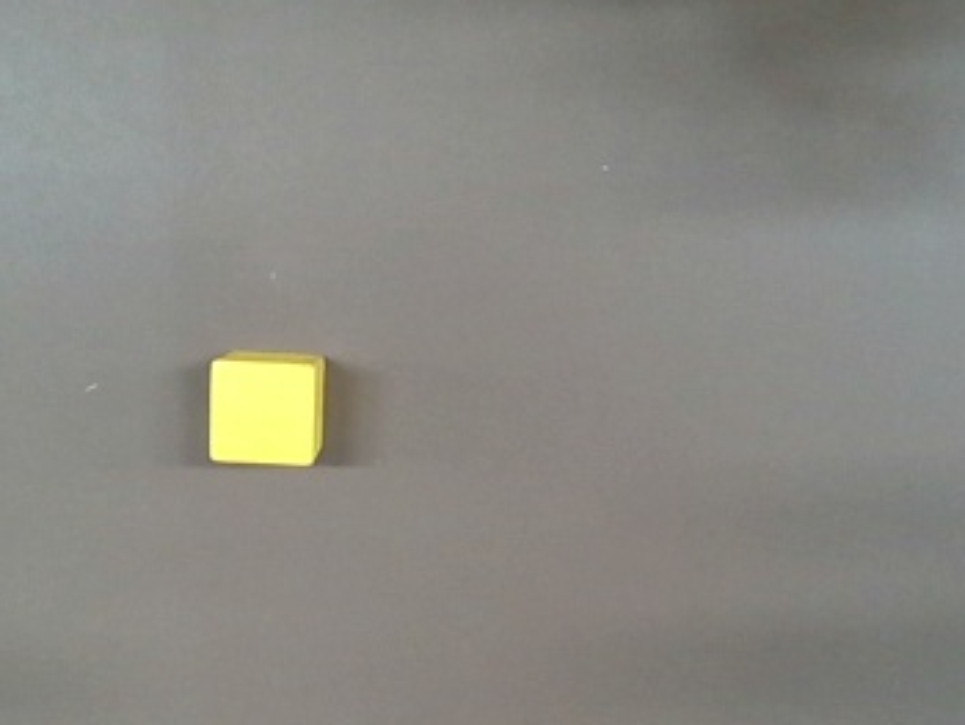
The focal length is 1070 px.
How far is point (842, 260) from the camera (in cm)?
53.8
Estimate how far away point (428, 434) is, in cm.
56.2
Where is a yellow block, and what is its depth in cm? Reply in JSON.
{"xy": [266, 406], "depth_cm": 51.2}
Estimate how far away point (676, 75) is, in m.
0.52
